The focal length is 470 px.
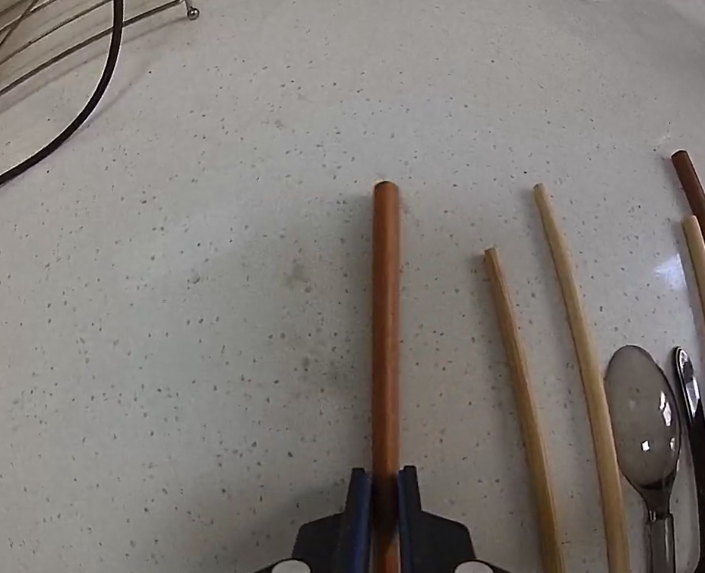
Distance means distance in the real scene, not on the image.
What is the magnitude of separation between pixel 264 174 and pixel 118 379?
82 mm

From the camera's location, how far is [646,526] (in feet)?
0.387

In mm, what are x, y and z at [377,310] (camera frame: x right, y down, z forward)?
(7, 7, 139)

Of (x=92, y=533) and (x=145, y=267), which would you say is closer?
(x=92, y=533)

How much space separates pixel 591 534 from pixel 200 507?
0.399ft

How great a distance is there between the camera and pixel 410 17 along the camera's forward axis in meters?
0.190

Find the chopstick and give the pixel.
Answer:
(385, 334)

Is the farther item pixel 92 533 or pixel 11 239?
pixel 11 239

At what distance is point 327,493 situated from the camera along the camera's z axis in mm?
122

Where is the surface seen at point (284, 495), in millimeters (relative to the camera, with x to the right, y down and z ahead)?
(-20, 58, 122)

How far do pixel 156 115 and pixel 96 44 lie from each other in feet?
0.248

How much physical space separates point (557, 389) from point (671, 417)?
0.153 feet

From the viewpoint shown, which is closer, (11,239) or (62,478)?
(62,478)

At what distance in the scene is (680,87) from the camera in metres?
0.193

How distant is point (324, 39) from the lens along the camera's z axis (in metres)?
0.182

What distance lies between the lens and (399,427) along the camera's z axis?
5.08 inches

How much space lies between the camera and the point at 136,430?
0.126 m

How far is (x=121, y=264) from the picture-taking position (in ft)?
0.473
